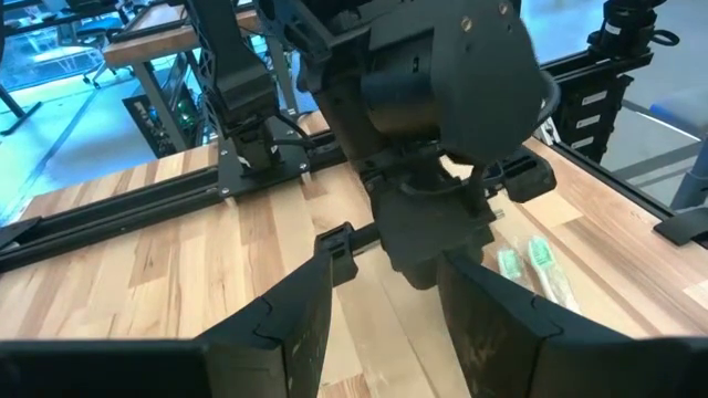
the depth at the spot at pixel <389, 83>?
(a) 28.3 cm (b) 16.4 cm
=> b
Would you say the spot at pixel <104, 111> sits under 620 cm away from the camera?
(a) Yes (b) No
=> a
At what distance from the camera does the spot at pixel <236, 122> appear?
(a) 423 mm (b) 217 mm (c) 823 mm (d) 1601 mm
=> a
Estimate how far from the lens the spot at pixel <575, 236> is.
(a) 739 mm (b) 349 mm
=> b
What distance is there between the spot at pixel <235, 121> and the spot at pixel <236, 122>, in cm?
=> 0.3 cm
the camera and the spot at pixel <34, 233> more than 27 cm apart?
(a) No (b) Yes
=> b
